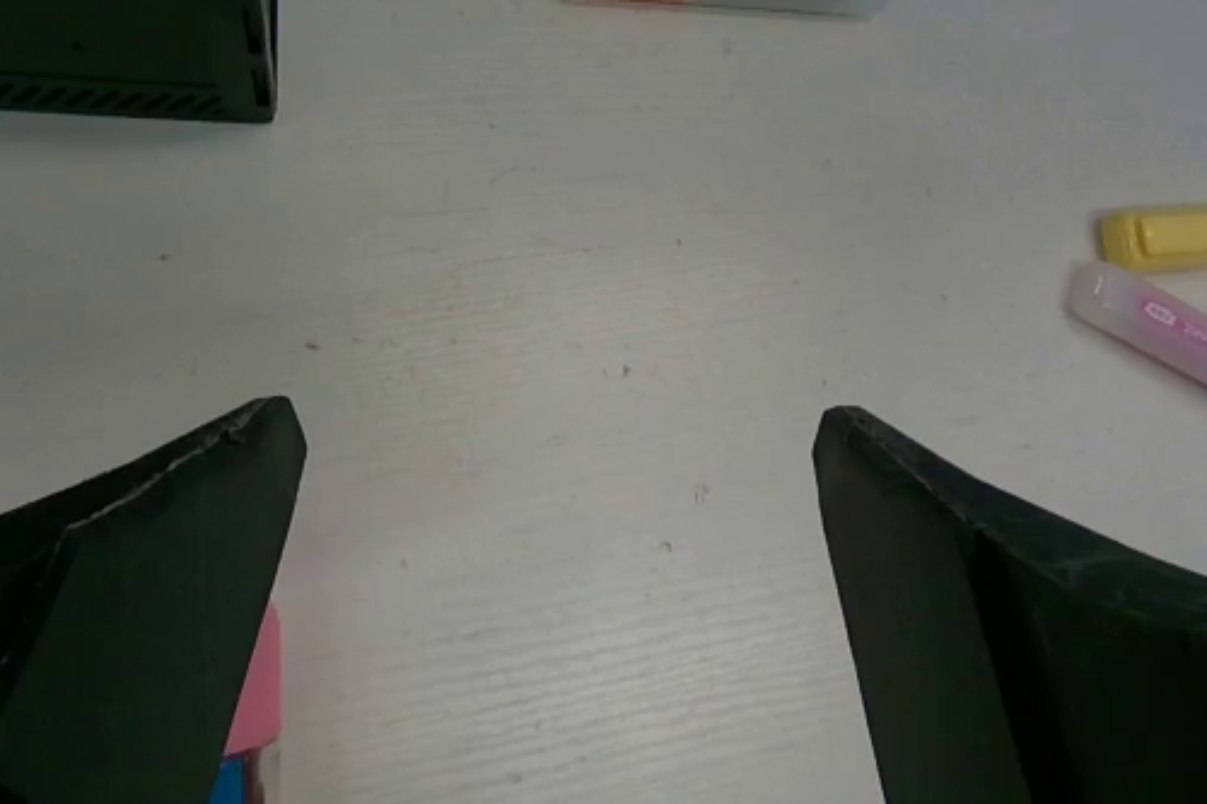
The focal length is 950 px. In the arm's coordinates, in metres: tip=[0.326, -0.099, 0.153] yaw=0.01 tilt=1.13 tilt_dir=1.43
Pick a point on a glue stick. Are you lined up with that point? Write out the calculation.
Glue stick: pixel (245, 768)
Going straight down, the gripper lands at: (434, 471)
Gap right in the image ≈ -0.046 m
Gap up in the image ≈ -0.073 m
Image right, in the arm's axes = (cos(yaw), sin(yaw)) = (cos(0.01), sin(0.01)) = (1.000, 0.010)
Image up, in the arm's axes = (-sin(yaw), cos(yaw)) = (-0.010, 1.000)
Move = gap right × image right + gap up × image up = -0.046 × (1.000, 0.010) + (-0.073) × (-0.010, 1.000) = (-0.045, -0.073) m
New position = tip + move = (0.326, -0.099) + (-0.045, -0.073) = (0.281, -0.172) m
Distance to move = √((-0.045)² + (-0.073)²) = 0.086 m
Lined up (within 0.02 m)? 0.086 ≥ 0.02, so no
